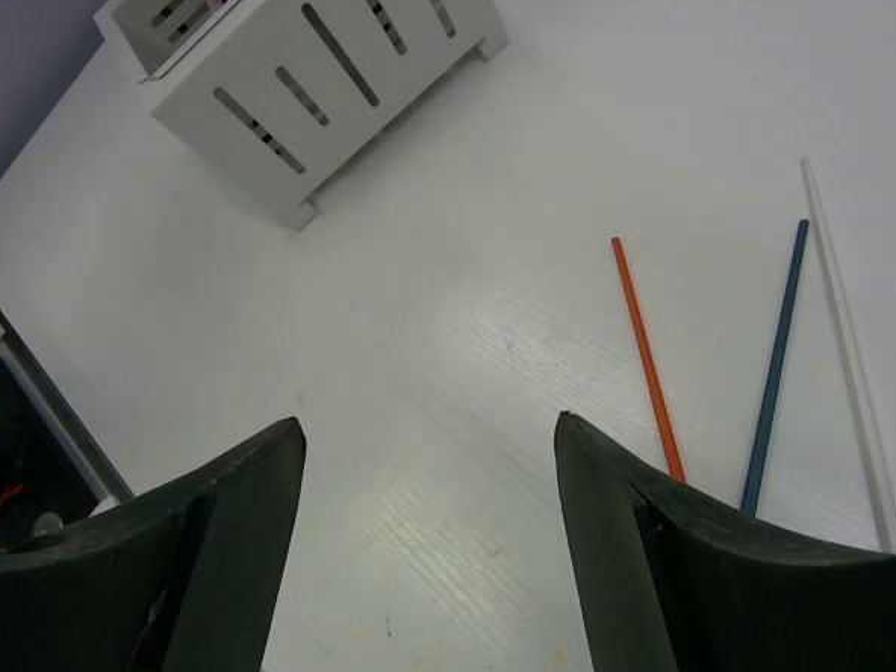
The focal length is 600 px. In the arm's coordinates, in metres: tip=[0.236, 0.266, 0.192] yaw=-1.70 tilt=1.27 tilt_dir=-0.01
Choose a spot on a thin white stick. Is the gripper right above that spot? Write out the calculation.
Thin white stick: at (875, 468)
Spot straight below the gripper: (564, 506)
Offset right in the picture ~ 0.132 m
Offset up in the picture ~ 0.006 m
Picture right, in the arm's axes = (cos(yaw), sin(yaw)) = (cos(-1.70), sin(-1.70)) = (-0.129, -0.992)
Picture up, in the arm's axes = (-sin(yaw), cos(yaw)) = (0.992, -0.129)
Move = offset right * picture right + offset up * picture up = 0.132 * (-0.129, -0.992) + 0.006 * (0.992, -0.129) = (-0.011, -0.132) m
Target = tip + move = (0.236, 0.266) + (-0.011, -0.132) = (0.225, 0.134) m
Length of the move = sqrt((-0.011)**2 + (-0.132)**2) = 0.132 m
Lined up (within 0.02 m)? 0.132 >= 0.02, so no
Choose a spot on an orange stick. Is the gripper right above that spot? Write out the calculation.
Orange stick: at (663, 420)
Spot straight below the gripper: (564, 506)
Offset right in the picture ~ 0.052 m
Offset up in the picture ~ 0.036 m
Picture right, in the arm's axes = (cos(yaw), sin(yaw)) = (cos(-1.70), sin(-1.70)) = (-0.129, -0.992)
Picture up, in the arm's axes = (-sin(yaw), cos(yaw)) = (0.992, -0.129)
Move = offset right * picture right + offset up * picture up = 0.052 * (-0.129, -0.992) + 0.036 * (0.992, -0.129) = (0.029, -0.056) m
Target = tip + move = (0.236, 0.266) + (0.029, -0.056) = (0.265, 0.210) m
Length of the move = sqrt(0.029**2 + (-0.056)**2) = 0.063 m
Lined up (within 0.02 m)? 0.063 >= 0.02, so no
